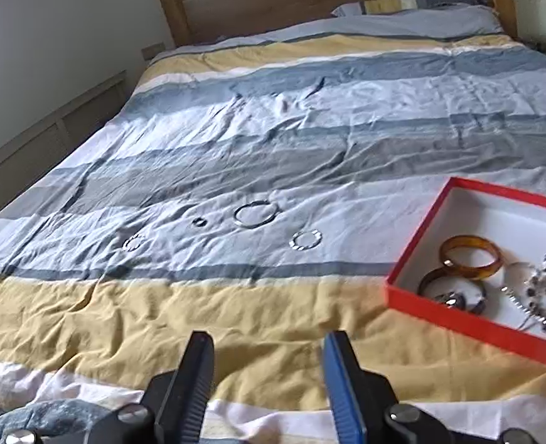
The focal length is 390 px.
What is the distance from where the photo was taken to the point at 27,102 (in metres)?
1.566

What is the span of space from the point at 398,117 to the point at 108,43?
2080 mm

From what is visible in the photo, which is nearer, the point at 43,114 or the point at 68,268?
the point at 68,268

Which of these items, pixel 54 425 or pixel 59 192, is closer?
pixel 54 425

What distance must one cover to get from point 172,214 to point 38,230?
0.351 meters

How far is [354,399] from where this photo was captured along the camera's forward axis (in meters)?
0.086

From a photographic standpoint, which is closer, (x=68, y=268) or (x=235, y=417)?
(x=235, y=417)

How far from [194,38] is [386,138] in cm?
170.1

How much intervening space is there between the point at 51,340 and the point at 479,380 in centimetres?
51.4

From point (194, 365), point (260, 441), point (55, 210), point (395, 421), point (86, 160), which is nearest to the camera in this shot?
point (395, 421)

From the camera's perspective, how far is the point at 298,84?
1.157 meters

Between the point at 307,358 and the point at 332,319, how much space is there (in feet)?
0.168

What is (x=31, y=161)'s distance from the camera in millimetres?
1615

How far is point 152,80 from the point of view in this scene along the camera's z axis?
1604mm

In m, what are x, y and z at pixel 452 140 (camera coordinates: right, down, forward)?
(0.326, -0.150, 0.640)

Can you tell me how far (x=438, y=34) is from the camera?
4.516 ft

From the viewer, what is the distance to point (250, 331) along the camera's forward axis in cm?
39.8

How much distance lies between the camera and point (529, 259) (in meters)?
0.372

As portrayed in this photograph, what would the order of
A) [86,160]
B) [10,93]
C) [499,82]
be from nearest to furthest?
[499,82], [86,160], [10,93]

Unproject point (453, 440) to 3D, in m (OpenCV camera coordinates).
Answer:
(0.038, 0.046, 0.066)

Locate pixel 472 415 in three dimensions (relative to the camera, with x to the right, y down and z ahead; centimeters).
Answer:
(15.7, 14.8, 24.3)

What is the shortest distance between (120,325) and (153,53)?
7.074ft

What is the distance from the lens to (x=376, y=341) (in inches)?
14.01
